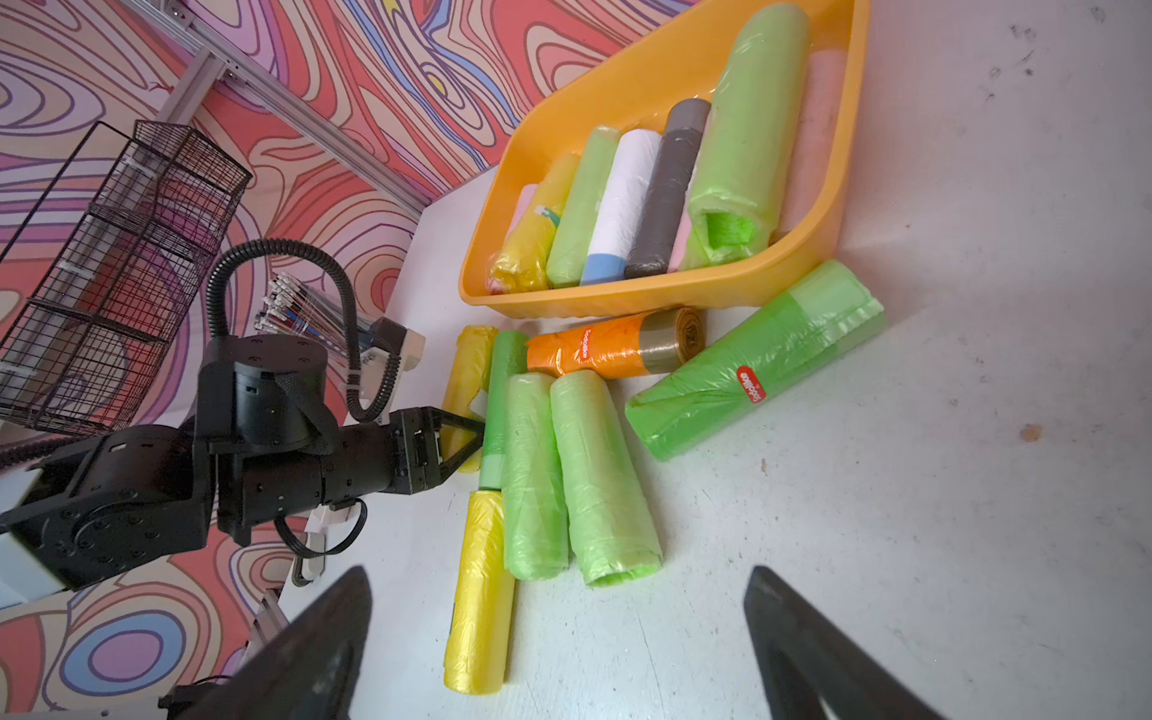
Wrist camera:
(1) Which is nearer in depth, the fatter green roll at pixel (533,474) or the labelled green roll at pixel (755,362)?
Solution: labelled green roll
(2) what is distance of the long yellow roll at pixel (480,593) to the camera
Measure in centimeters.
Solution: 31.4
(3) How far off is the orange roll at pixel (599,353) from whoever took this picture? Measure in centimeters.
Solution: 31.8
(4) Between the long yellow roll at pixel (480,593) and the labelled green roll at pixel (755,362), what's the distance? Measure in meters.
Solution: 0.255
